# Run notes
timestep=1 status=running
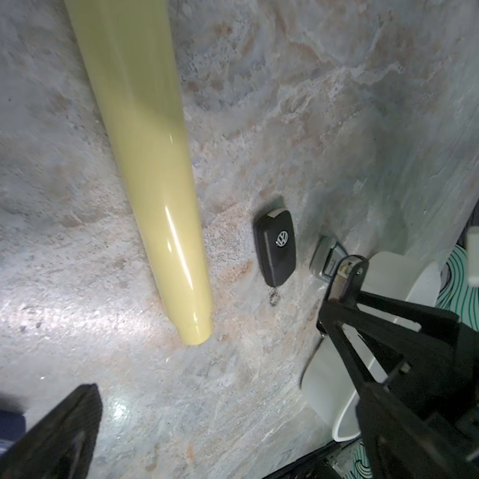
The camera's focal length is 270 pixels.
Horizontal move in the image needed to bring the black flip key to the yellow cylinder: left.
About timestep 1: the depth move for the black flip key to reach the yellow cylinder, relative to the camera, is closer
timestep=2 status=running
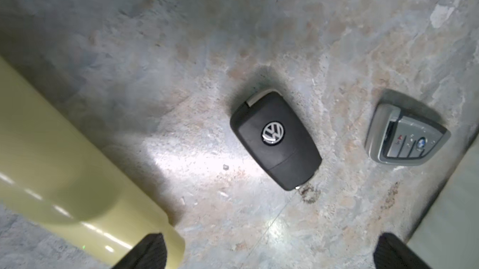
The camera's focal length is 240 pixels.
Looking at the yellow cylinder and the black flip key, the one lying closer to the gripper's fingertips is the black flip key.
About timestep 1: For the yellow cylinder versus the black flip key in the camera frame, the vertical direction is up.
